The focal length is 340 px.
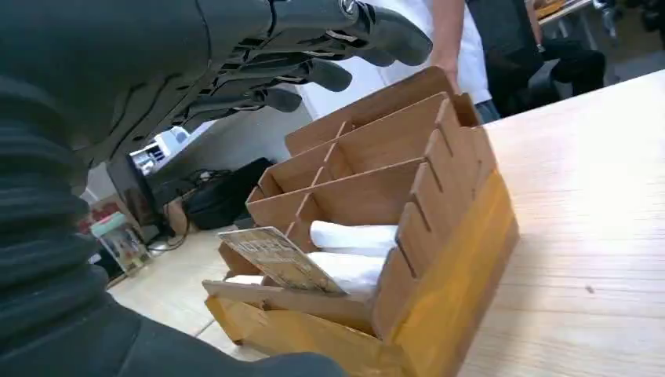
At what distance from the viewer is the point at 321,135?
12.58 inches

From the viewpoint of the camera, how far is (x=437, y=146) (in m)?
0.186

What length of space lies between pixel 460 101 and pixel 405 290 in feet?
0.444

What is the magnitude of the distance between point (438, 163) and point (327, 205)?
9.1 cm

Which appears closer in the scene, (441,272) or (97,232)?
(441,272)

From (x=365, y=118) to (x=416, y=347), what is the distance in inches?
7.29

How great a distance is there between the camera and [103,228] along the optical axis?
0.907 meters

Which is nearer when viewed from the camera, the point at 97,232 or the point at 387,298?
the point at 387,298

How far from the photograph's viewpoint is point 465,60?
2.307 ft

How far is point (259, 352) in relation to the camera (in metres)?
0.277

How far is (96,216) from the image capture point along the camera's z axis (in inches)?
46.60

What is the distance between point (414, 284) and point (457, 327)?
0.043 meters

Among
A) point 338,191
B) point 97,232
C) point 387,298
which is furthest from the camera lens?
point 97,232

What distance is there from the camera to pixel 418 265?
161 millimetres

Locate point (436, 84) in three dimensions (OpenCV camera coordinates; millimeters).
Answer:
(65, -75, 228)

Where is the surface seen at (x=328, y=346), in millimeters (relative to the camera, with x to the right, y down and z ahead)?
(-7, 85, 189)

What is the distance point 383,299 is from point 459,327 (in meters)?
0.061

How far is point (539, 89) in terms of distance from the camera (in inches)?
35.89

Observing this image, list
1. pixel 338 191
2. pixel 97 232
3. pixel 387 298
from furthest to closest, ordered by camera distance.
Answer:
pixel 97 232
pixel 338 191
pixel 387 298

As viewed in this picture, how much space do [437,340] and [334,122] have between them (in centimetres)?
20.1

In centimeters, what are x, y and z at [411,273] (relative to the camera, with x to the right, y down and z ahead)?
(3.3, 3.7, 15.8)

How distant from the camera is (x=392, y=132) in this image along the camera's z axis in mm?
242
